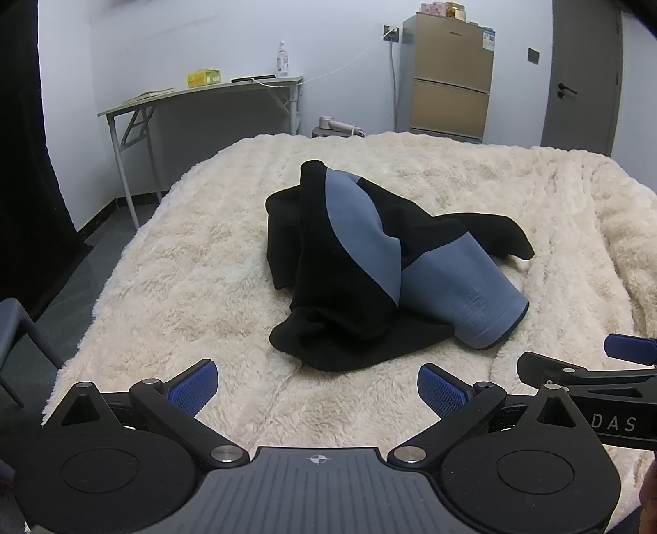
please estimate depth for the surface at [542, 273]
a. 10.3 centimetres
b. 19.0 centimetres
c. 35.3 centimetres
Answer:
c
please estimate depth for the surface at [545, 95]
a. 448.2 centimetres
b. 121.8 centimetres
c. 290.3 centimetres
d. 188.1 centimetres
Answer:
b
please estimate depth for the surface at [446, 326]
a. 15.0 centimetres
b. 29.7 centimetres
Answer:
b
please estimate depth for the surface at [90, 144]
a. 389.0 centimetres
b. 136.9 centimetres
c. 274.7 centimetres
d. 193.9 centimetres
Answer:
b
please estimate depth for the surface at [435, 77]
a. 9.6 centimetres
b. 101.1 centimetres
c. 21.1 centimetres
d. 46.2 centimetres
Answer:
b
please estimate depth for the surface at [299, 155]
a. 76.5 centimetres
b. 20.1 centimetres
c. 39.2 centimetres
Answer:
a
